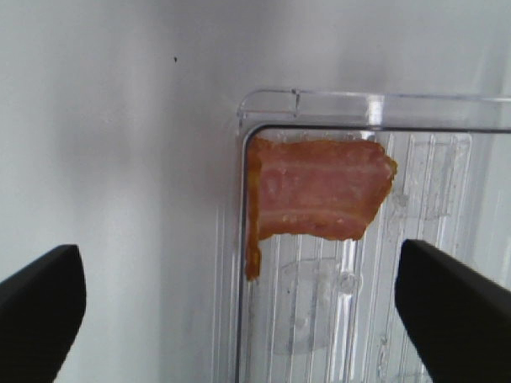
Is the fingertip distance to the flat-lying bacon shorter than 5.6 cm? no
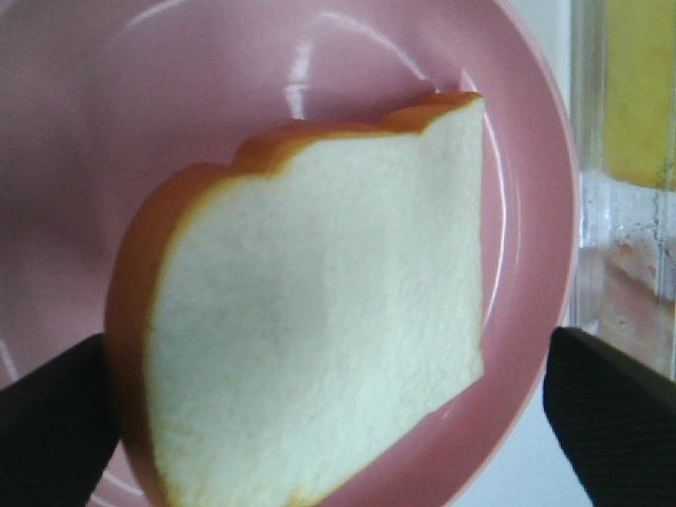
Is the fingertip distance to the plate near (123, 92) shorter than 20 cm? yes
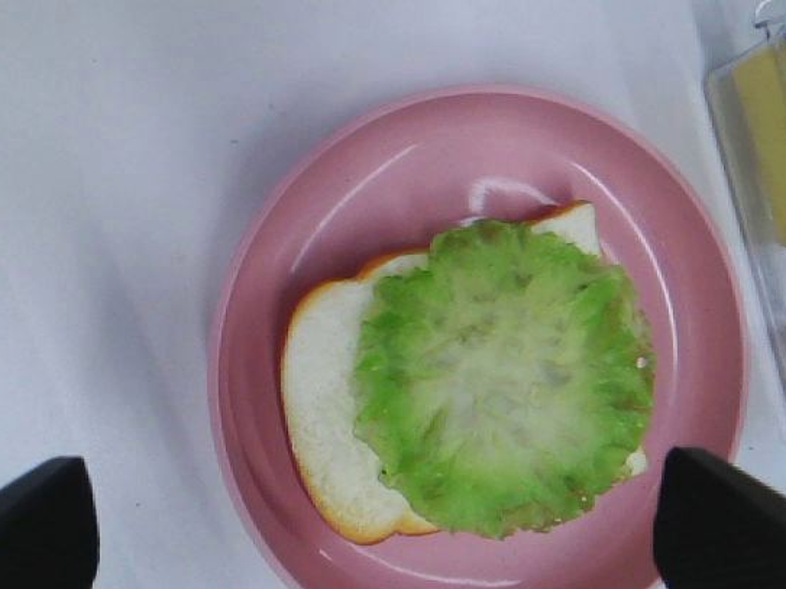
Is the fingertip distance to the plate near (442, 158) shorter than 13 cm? no
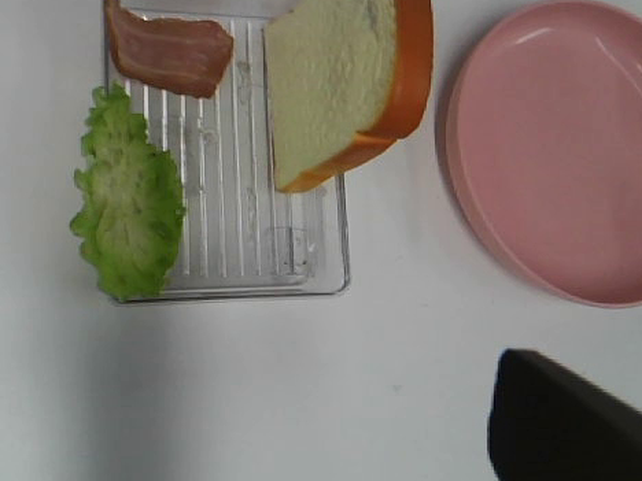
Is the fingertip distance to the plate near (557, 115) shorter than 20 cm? no
